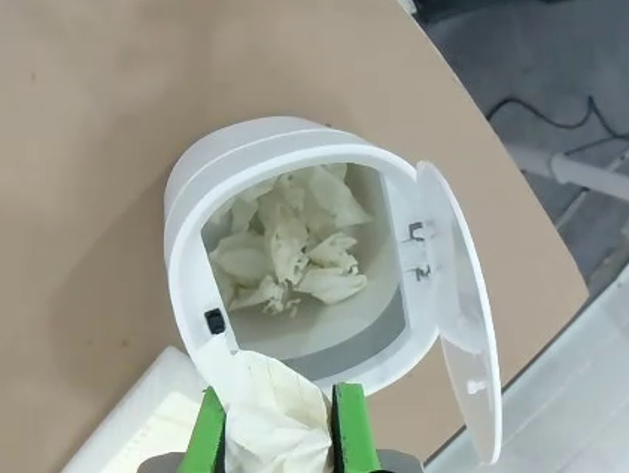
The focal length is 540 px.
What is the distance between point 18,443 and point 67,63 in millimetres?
288

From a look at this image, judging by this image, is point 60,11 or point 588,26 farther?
point 588,26

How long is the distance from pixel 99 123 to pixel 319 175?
143 millimetres

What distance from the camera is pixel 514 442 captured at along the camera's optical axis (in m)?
1.490

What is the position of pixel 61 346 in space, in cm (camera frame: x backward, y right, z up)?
(-35.4, -18.2, -7.5)

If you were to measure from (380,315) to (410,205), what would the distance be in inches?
3.51

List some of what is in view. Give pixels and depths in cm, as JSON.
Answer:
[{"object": "open white bin", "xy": [197, 223], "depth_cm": 22.0}]

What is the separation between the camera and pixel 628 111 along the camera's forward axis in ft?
4.893

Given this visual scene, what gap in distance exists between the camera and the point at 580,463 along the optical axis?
1281 mm

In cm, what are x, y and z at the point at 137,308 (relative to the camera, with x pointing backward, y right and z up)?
(-36.3, -12.3, -4.8)

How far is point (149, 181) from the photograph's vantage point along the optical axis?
0.340 m

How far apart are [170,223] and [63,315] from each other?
0.152m

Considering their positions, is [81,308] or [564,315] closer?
[81,308]

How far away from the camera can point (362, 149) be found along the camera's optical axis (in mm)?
231

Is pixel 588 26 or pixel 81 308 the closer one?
pixel 81 308

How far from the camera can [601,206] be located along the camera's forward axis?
1.606 meters

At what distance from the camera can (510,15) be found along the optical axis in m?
1.289

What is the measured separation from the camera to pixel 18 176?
0.313m
